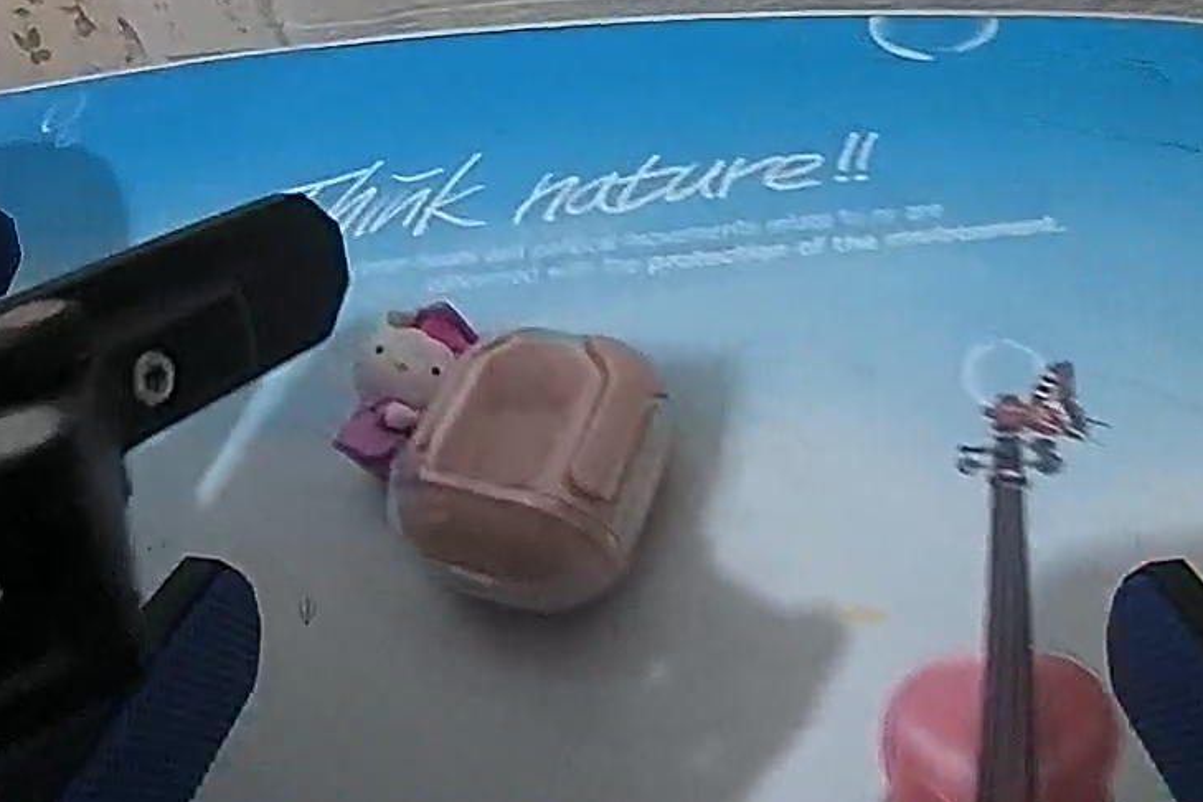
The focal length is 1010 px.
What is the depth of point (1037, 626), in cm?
14.3
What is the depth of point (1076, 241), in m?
0.196
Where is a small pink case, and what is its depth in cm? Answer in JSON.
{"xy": [528, 472], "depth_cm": 14.9}
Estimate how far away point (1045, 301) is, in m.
0.188
